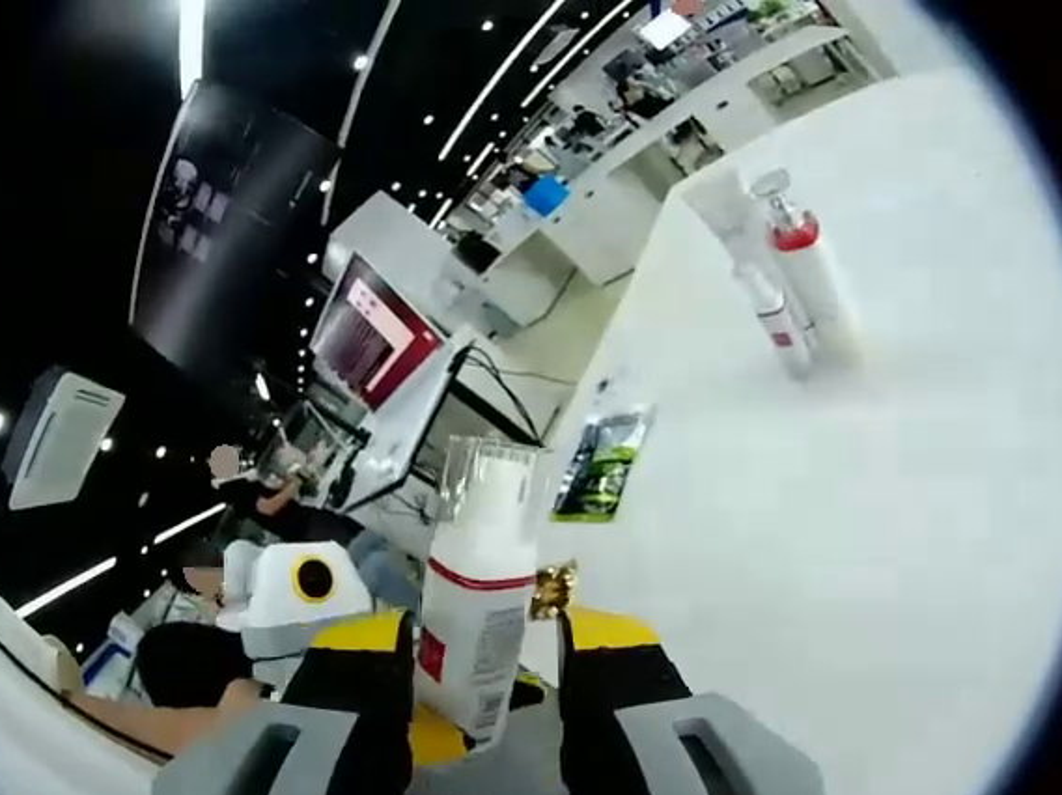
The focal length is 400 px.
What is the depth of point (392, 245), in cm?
423.0
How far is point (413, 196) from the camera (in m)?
4.649
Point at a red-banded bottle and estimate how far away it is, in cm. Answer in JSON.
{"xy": [480, 601], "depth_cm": 9.9}
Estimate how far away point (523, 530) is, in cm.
10.2
